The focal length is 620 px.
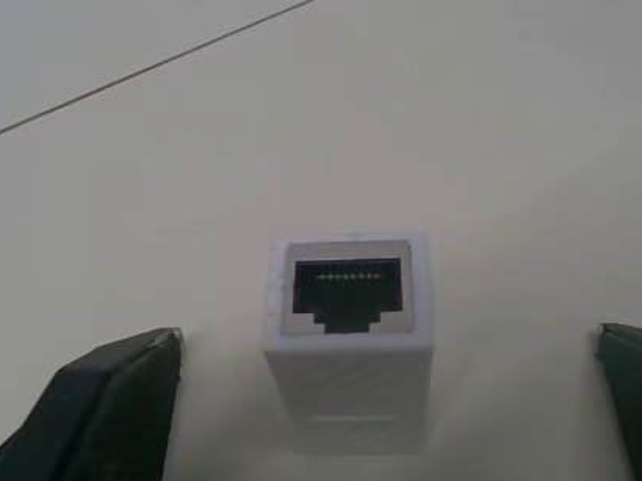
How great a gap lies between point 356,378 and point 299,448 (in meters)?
0.019

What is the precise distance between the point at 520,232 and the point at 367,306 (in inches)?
2.02

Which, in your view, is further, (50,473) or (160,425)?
(160,425)

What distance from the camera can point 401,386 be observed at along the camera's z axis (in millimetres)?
81

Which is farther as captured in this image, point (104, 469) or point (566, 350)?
point (566, 350)

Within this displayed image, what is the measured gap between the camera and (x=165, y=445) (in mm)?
88

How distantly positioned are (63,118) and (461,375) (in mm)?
115

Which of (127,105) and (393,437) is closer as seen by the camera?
(393,437)

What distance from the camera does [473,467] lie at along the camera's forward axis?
91 mm

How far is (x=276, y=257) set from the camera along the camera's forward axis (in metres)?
0.083

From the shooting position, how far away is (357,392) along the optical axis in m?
0.081

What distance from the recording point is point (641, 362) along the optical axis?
8.3 centimetres

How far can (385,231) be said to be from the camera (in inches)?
4.68

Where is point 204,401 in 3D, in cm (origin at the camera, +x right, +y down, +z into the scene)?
(-1.9, 2.6, 9.9)

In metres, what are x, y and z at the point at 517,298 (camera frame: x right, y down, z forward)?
(0.035, 0.010, 0.108)

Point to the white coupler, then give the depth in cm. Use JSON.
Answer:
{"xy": [349, 343], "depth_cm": 7.6}

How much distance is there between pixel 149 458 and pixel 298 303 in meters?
0.029

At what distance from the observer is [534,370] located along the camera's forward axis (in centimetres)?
10.0
